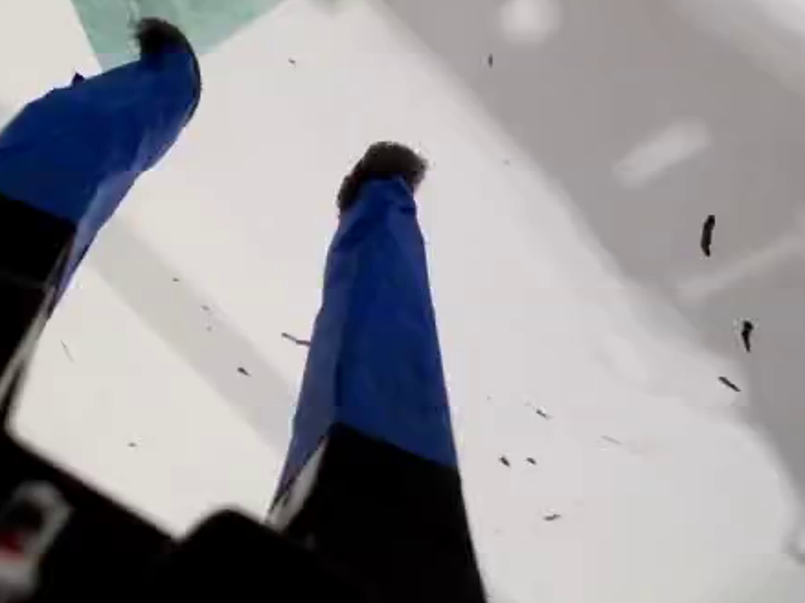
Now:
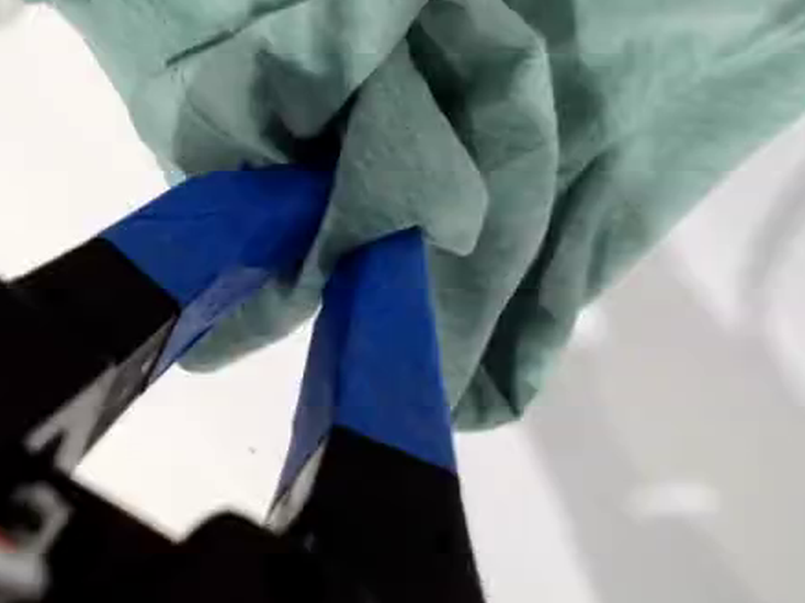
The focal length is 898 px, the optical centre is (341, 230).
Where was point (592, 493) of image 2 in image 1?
out of view
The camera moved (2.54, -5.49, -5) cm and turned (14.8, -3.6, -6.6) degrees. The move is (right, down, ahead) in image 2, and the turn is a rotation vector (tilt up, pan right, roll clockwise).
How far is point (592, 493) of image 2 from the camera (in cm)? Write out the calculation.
Same point in image 1: out of view, so can't triangulate
Depth ≈ 21.9 cm
